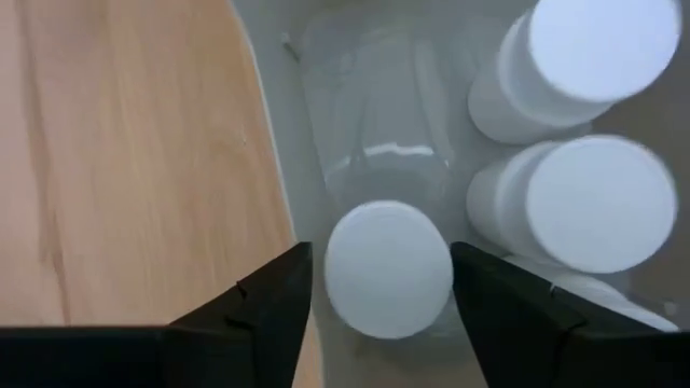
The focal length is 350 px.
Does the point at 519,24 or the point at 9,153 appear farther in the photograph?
the point at 9,153

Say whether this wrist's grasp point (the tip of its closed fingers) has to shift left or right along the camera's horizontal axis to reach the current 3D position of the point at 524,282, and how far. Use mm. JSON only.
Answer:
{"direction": "right", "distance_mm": 28}

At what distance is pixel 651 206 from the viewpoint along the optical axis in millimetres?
86

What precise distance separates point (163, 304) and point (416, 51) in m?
0.180

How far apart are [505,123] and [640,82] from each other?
4.6cm

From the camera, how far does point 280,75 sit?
0.567 feet

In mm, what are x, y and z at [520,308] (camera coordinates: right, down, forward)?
(35, 23, 69)

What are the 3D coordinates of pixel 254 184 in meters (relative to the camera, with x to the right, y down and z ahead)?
(-0.046, -0.005, 0.175)

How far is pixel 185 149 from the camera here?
17.9 centimetres

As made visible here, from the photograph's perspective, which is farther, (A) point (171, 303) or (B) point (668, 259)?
(A) point (171, 303)

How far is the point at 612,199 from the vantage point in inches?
3.43

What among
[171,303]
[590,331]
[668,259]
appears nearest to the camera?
[590,331]

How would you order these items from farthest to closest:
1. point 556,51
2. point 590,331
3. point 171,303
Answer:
point 171,303 > point 556,51 > point 590,331

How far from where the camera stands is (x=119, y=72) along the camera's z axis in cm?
18.3

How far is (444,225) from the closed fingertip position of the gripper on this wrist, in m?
0.064

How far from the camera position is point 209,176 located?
0.178 meters

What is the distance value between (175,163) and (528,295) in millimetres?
171

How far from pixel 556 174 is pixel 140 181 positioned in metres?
0.187

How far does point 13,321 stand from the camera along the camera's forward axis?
19.0cm

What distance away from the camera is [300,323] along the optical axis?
88 millimetres

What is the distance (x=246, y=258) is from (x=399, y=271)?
105 mm

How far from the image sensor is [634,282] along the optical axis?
0.150 meters

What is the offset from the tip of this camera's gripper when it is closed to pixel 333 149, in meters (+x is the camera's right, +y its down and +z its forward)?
(-0.017, -0.041, 0.060)

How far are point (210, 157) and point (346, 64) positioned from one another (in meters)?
0.083

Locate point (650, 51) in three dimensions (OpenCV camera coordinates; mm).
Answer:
(75, -36, 86)

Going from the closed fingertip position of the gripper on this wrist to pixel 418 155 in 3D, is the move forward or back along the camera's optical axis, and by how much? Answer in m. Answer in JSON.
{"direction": "forward", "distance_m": 0.055}
